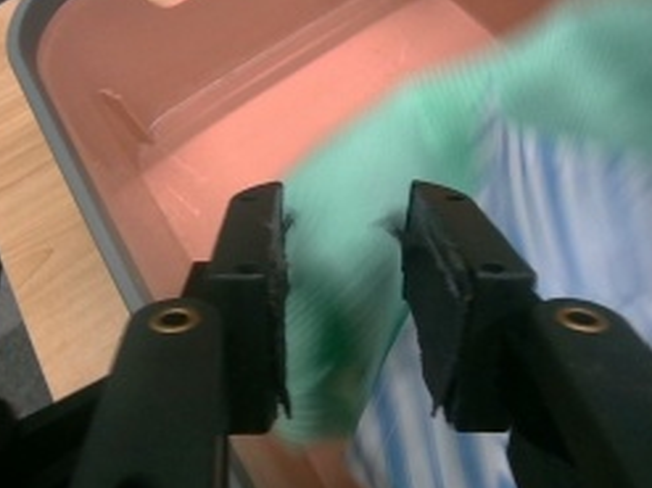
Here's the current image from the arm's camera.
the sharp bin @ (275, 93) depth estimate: 27 centimeters
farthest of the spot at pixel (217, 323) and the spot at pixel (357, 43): the spot at pixel (357, 43)
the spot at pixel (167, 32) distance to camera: 25 centimeters
